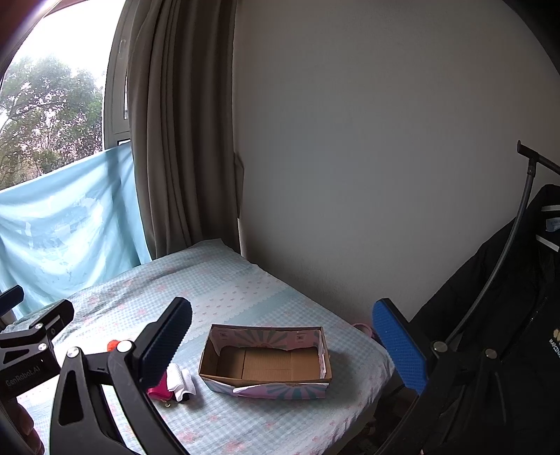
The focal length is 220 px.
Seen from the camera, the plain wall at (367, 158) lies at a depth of 53 centimetres.
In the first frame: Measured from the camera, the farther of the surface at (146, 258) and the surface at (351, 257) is the surface at (146, 258).
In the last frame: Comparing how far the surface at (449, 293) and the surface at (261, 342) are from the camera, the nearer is the surface at (449, 293).
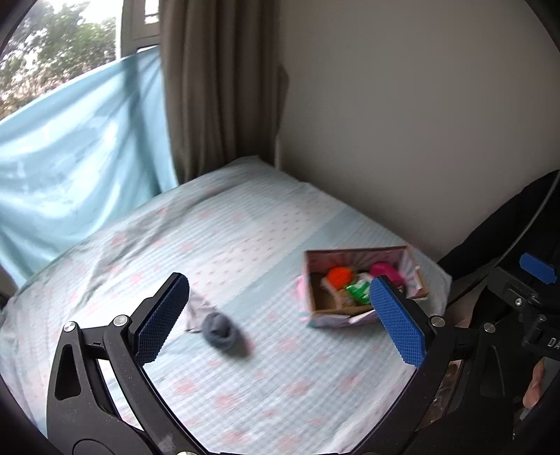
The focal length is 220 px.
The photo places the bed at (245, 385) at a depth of 39 centimetres.
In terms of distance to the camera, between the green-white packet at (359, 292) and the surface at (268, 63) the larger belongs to the surface at (268, 63).
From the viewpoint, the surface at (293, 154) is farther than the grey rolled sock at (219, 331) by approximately 60 centimetres.
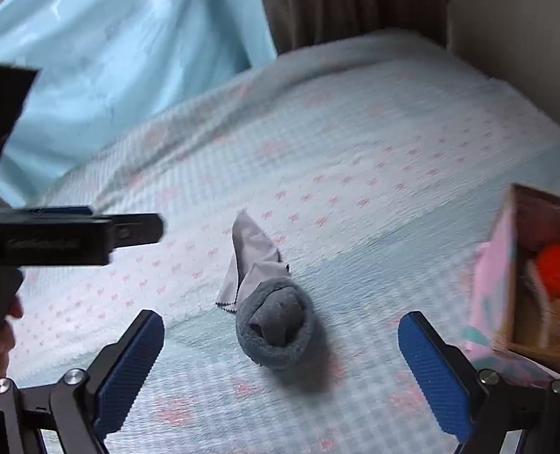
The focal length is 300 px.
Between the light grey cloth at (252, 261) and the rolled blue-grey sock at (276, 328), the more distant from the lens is the light grey cloth.
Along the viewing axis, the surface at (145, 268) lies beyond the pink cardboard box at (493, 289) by 17 centimetres.
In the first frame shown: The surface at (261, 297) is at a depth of 74 centimetres.
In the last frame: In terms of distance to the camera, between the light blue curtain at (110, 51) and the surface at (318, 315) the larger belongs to the light blue curtain at (110, 51).
